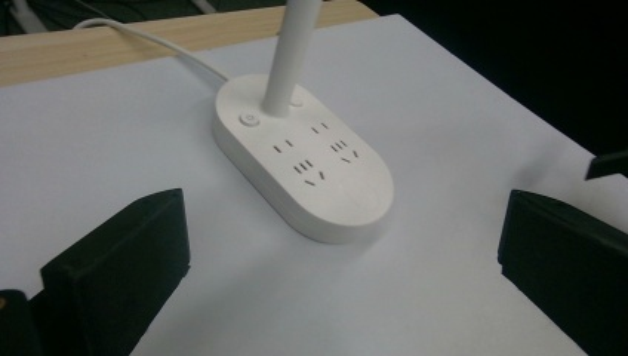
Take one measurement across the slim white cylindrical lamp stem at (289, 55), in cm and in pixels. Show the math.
Real size ≈ 2.0 cm
Edge pixels: (275, 51), (302, 59)
Size in the image = √((302 − 275)² + (59 − 51)²) = 28 px
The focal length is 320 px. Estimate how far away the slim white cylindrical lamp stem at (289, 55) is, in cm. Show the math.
Depth = focal length × real size ÷ size in the image = 320 × 2.0 ÷ 28 = 22.9 cm
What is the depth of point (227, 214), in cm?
24.0
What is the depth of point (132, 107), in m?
0.275
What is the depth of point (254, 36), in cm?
42.8
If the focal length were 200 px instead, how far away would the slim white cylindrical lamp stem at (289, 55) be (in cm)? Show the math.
Depth = focal length × real size ÷ size in the image = 200 × 2.0 ÷ 28 = 14.3 cm
